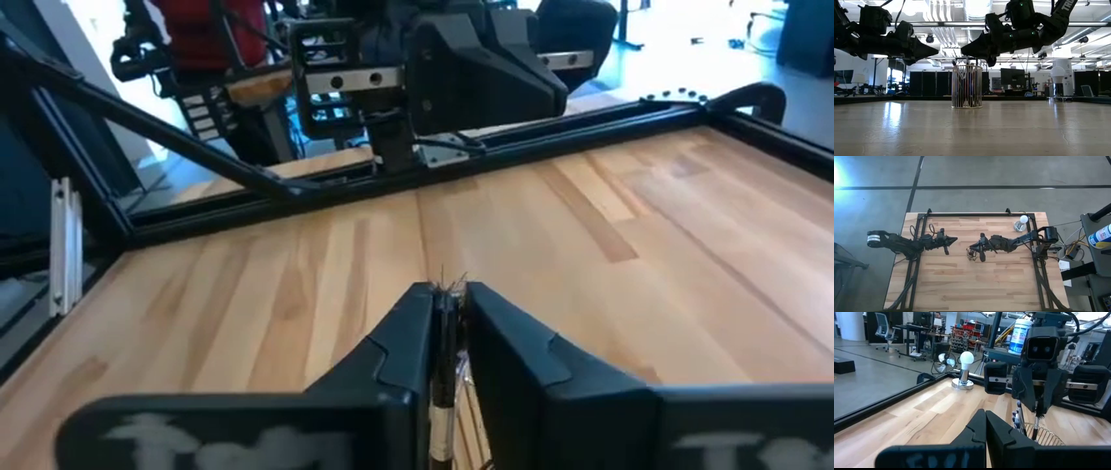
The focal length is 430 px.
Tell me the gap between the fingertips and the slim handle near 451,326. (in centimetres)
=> About 1.3 centimetres.
